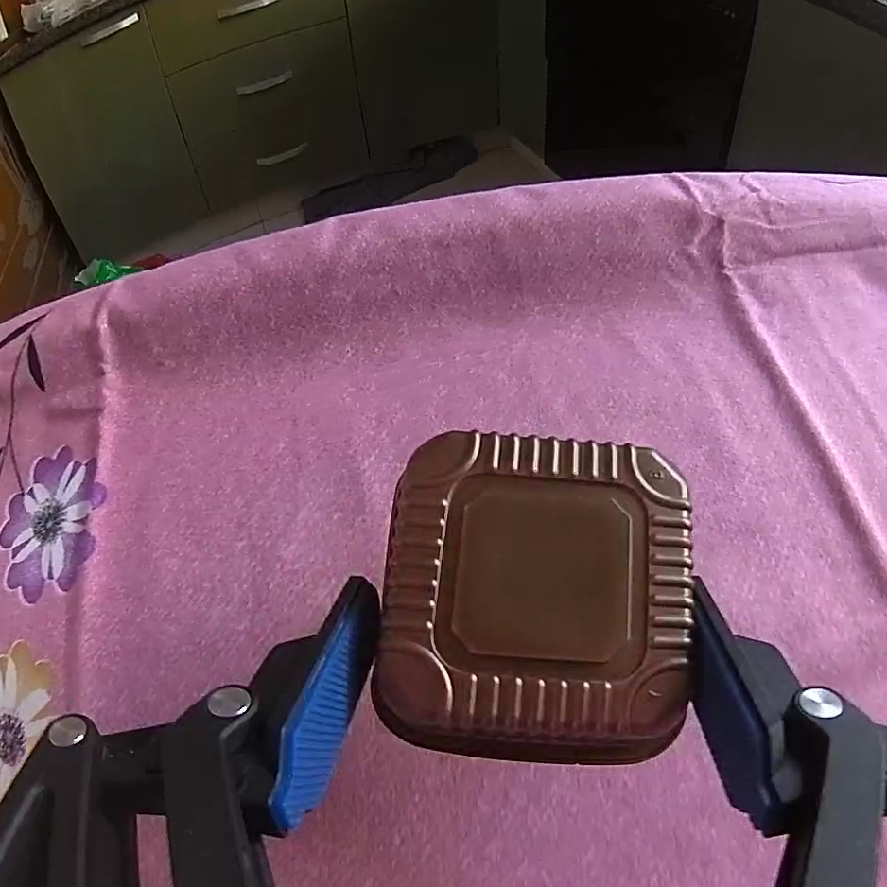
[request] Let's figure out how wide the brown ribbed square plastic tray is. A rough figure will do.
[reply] From the image, the width of the brown ribbed square plastic tray is estimated at 6 cm.
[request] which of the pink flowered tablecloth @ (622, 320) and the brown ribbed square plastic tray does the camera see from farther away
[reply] Ranking the pink flowered tablecloth and the brown ribbed square plastic tray by depth, the farther comes out as the pink flowered tablecloth.
